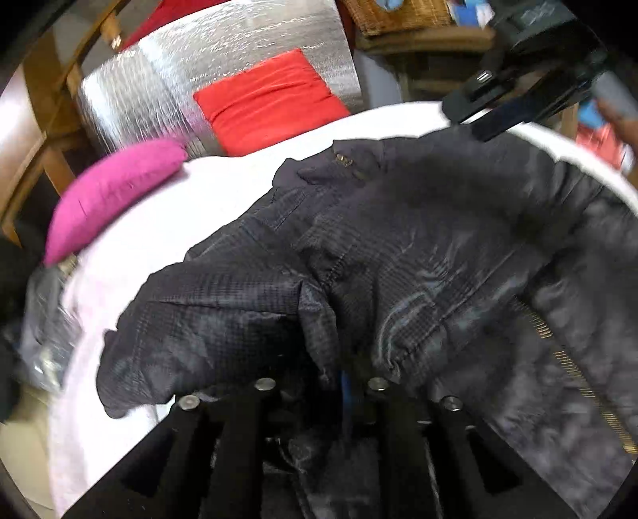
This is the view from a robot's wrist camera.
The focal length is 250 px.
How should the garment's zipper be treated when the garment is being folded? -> Keep it flat and avoid snagging it.
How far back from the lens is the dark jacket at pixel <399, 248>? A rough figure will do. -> 6 inches
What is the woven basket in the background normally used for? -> It is normally used for storing or carrying items.
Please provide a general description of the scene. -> A dark garment with a metallic zipper lies across a white surface, with black gripper parts visible in the foreground. Brightly coloured cushions and a shiny silver padded item are arranged beyond it. Wooden furniture and a woven basket appear in the background.
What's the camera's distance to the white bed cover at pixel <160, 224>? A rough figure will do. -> 15 inches
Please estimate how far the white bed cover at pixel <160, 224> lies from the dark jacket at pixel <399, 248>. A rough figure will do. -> 17 inches
